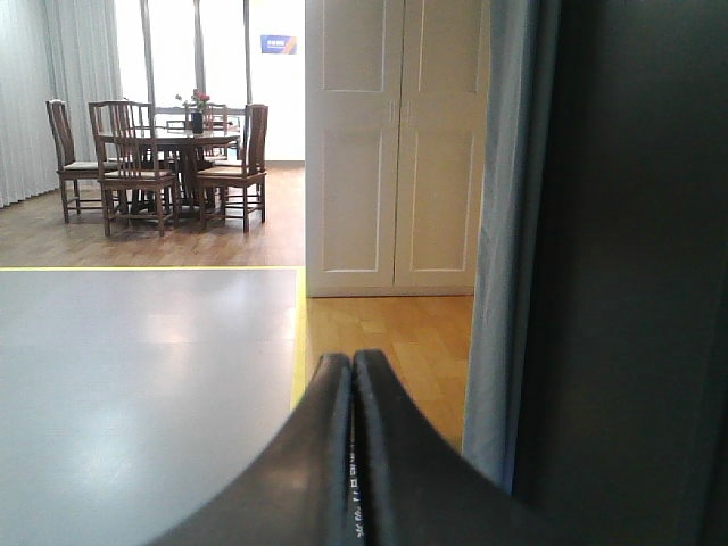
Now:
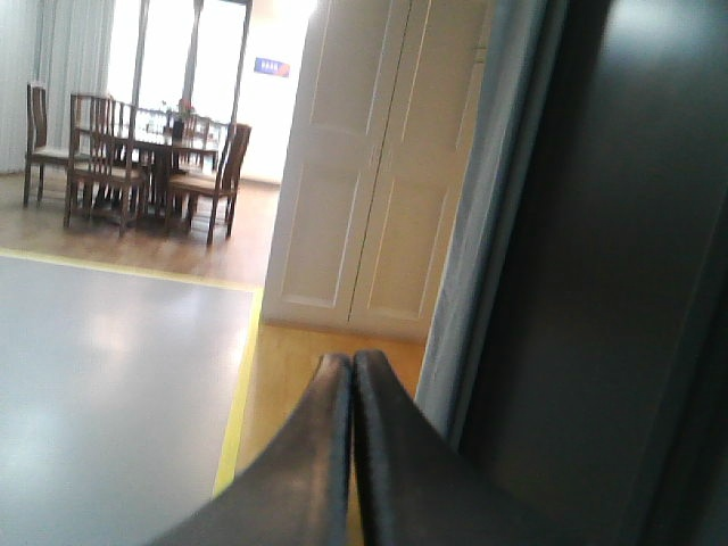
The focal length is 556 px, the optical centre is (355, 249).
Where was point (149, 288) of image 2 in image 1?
[195, 280]
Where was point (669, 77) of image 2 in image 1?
out of view
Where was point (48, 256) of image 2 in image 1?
[95, 265]
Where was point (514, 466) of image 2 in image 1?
[581, 399]
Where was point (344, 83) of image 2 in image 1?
[351, 42]
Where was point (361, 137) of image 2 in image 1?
[377, 95]
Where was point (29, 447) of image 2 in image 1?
[106, 446]
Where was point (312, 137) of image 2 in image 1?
[327, 103]
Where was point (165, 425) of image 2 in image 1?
[231, 408]
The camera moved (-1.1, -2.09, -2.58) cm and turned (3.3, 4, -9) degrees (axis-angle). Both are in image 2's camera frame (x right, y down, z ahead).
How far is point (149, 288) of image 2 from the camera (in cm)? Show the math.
Same point in image 1: (195, 280)
Lens distortion: small
Without the rotation = (195, 280) rotated by (-3.3, -4, 9) degrees = (146, 284)
Parallax in y = 284 - 288 = -4 px, too small to triangulate
Depth by eye ~ 314.8 cm
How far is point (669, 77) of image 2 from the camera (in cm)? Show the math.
Same point in image 1: out of view, so can't triangulate
Depth by eye ~ 70.3 cm
